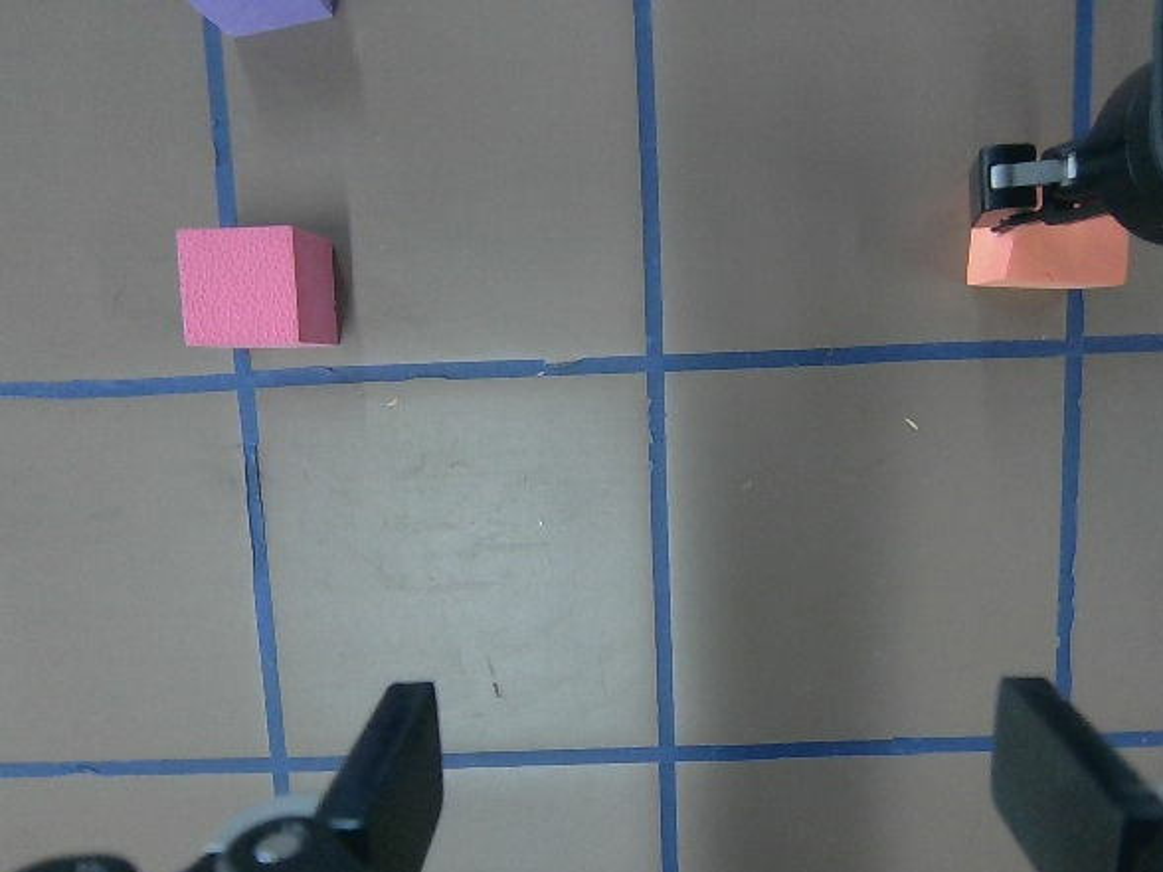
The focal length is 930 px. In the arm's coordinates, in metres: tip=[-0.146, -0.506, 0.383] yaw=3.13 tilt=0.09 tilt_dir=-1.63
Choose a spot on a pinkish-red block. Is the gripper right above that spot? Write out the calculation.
Pinkish-red block: at (258, 285)
Spot straight below the gripper: (681, 462)
Gap right in the image ≈ -0.214 m
Gap up in the image ≈ 0.101 m
Image right, in the arm's axes = (cos(yaw), sin(yaw)) = (cos(3.13), sin(3.13)) = (-1.000, 0.012)
Image up, in the arm's axes = (-sin(yaw), cos(yaw)) = (-0.012, -1.000)
Move = gap right · image right + gap up · image up = -0.214 · (-1.000, 0.012) + 0.101 · (-0.012, -1.000) = (0.213, -0.104) m
New position = tip + move = (-0.146, -0.506) + (0.213, -0.104) = (0.067, -0.610) m
Length of the move = √(0.213² + (-0.104)²) = 0.237 m
Lined up (within 0.02 m)? 0.237 ≥ 0.02, so no
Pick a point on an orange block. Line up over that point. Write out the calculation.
Orange block: at (1078, 256)
Spot straight below the gripper: (681, 462)
Gap right in the image ≈ 0.199 m
Gap up in the image ≈ 0.108 m
Image right, in the arm's axes = (cos(yaw), sin(yaw)) = (cos(3.13), sin(3.13)) = (-1.000, 0.012)
Image up, in the arm's axes = (-sin(yaw), cos(yaw)) = (-0.012, -1.000)
Move = gap right · image right + gap up · image up = 0.199 · (-1.000, 0.012) + 0.108 · (-0.012, -1.000) = (-0.200, -0.106) m
New position = tip + move = (-0.146, -0.506) + (-0.200, -0.106) = (-0.346, -0.612) m
Length of the move = √((-0.200)² + (-0.106)²) = 0.226 m
Lined up to begin with (within 0.02 m)? 0.226 ≥ 0.02, so no
